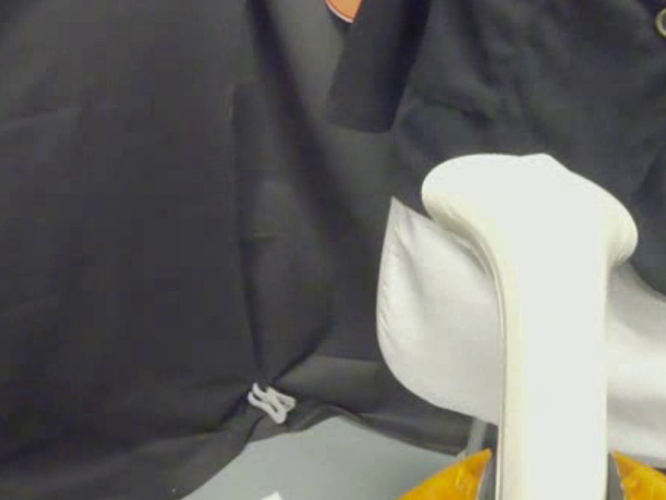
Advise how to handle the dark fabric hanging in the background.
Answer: Grip it gently without snagging it.
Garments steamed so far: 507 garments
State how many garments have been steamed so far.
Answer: So far, 507 garments have been steamed.
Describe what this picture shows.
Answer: A white, smooth object with a wide rounded top stands between orange gripper fingertips, in front of a white padded-looking shape, dark hanging fabric and a grey surface.
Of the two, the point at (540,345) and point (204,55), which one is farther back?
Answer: point (204,55)
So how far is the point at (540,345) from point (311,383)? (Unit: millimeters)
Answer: 1394 millimeters
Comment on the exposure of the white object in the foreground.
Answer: Overexposed, with washed-out detail.
